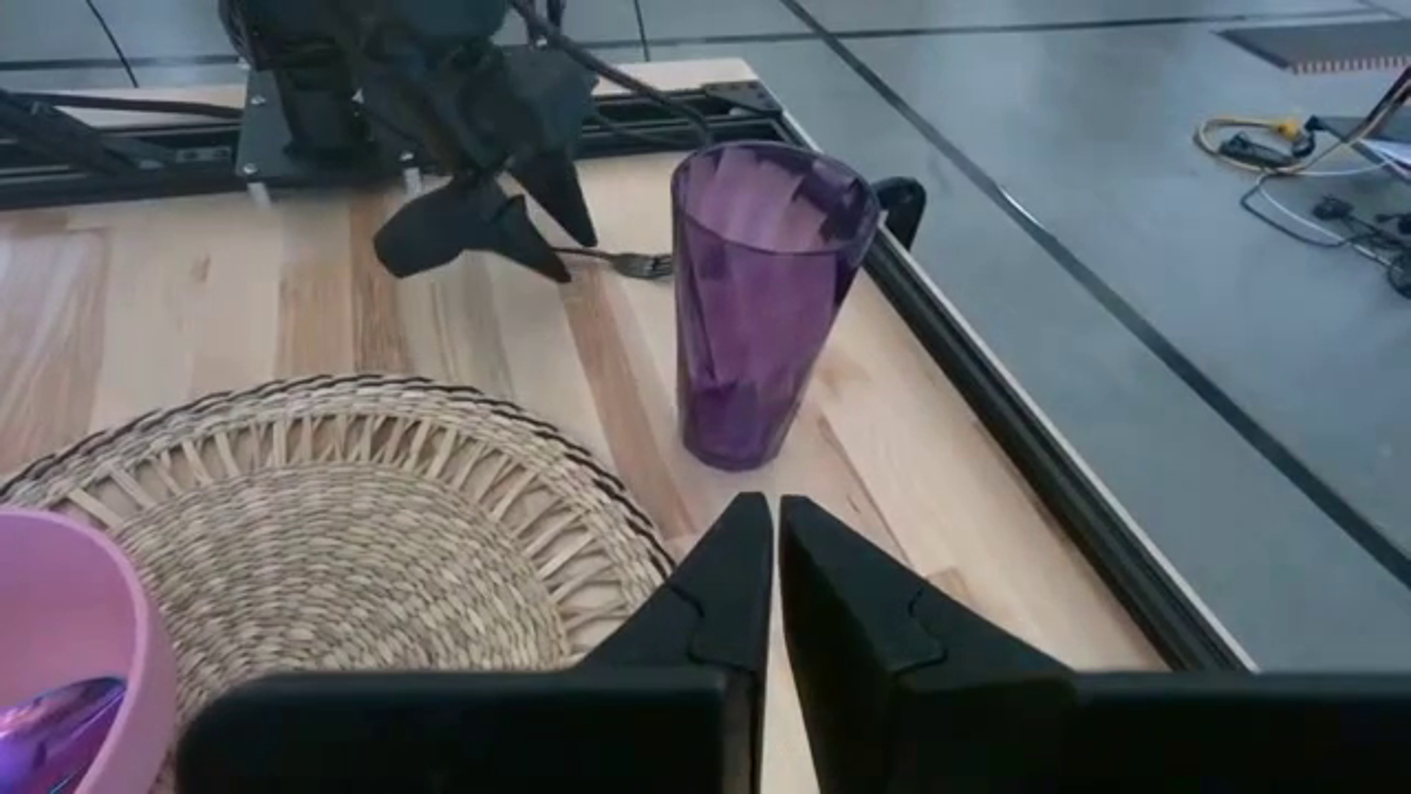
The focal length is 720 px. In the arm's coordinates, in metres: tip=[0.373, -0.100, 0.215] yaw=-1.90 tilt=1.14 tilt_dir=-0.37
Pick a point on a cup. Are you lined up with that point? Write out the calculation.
Cup: at (761, 298)
Where the gripper would land if lowered vertically: below the picture
Offset right in the picture ≈ 0.019 m
Offset up in the picture ≈ 0.174 m
Picture right, in the arm's axes = (cos(yaw), sin(yaw)) = (cos(-1.90), sin(-1.90)) = (-0.323, -0.946)
Picture up, in the arm's axes = (-sin(yaw), cos(yaw)) = (0.946, -0.323)
Move = offset right · picture right + offset up · picture up = 0.019 · (-0.323, -0.946) + 0.174 · (0.946, -0.323) = (0.158, -0.074) m
New position = tip + move = (0.373, -0.100) + (0.158, -0.074) = (0.531, -0.174) m
Distance to move = √(0.158² + (-0.074)²) = 0.174 m
Lined up (within 0.02 m)? 0.174 ≥ 0.02, so no
